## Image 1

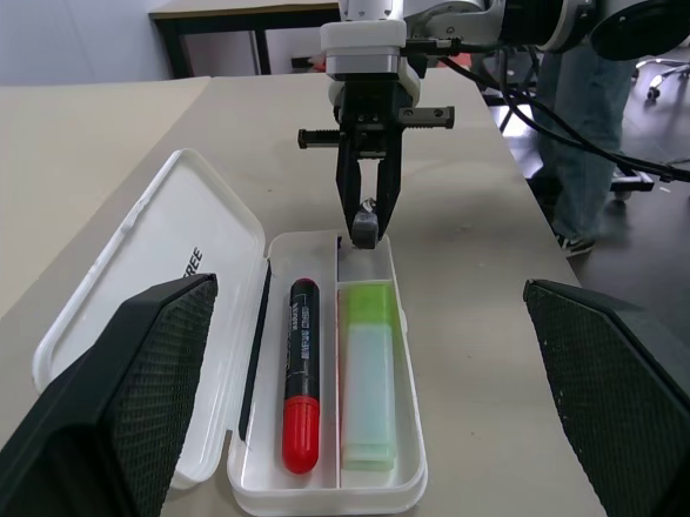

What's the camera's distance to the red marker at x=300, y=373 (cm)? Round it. I'd say 24 cm.
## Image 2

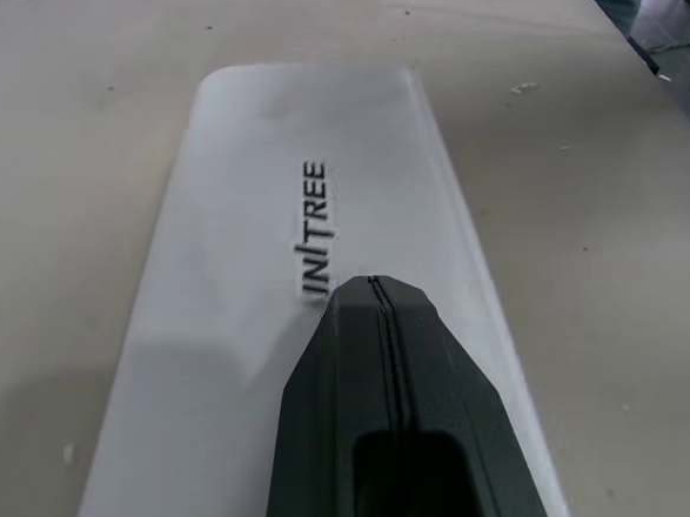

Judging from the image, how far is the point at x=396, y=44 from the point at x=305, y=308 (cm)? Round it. About 20 cm, straight-line.
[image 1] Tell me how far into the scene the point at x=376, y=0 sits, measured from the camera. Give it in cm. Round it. 28 cm or so.
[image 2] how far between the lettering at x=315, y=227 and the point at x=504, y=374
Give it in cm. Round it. Best guess: 6 cm.
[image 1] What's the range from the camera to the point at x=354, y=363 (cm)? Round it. The point at x=354, y=363 sits about 25 cm away.
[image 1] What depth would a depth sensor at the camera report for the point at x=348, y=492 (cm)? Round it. About 19 cm.
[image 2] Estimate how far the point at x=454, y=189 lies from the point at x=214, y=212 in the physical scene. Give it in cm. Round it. 7 cm
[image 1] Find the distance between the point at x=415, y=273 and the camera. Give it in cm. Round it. It's 32 cm away.
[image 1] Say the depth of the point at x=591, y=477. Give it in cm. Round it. Roughly 8 cm from the viewpoint.
